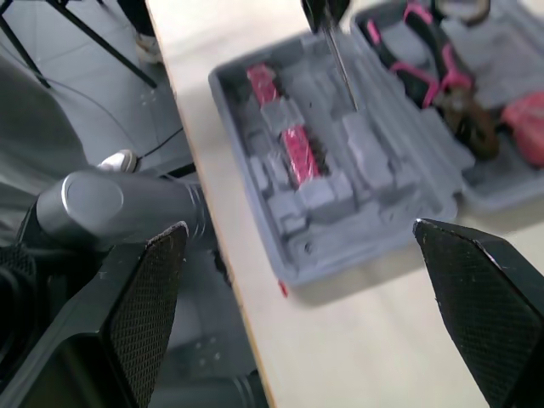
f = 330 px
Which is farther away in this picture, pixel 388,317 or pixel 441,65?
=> Pixel 441,65.
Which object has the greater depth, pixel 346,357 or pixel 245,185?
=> Pixel 245,185.
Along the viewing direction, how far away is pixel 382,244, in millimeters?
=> Roughly 199mm.
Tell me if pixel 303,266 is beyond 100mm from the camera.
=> Yes.
